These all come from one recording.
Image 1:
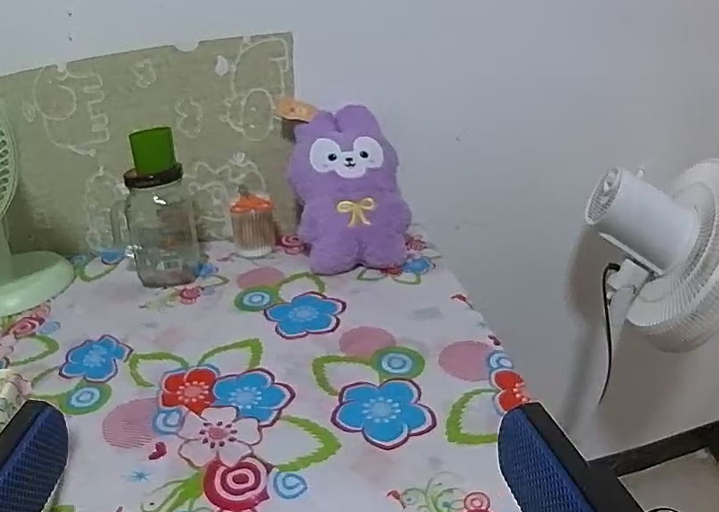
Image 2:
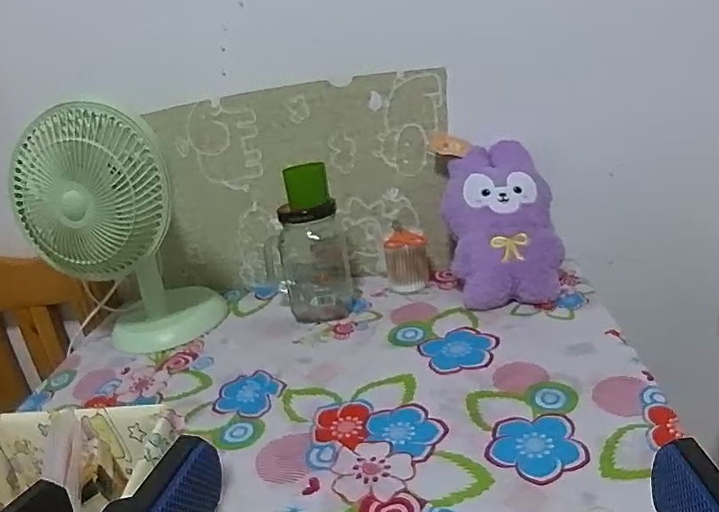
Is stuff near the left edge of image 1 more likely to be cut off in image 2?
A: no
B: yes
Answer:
A
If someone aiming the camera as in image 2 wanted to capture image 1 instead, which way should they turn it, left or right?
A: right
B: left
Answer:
A
